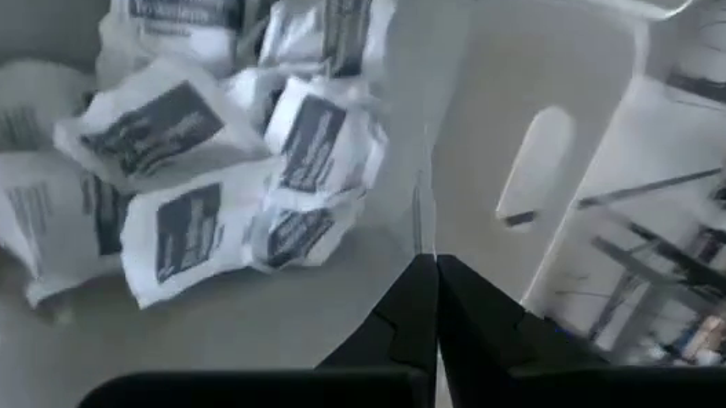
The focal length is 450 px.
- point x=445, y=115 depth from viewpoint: 22 centimetres
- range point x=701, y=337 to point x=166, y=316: 327 centimetres
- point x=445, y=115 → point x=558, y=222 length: 8 centimetres
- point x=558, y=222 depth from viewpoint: 19 centimetres
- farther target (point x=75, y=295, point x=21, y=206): point x=75, y=295
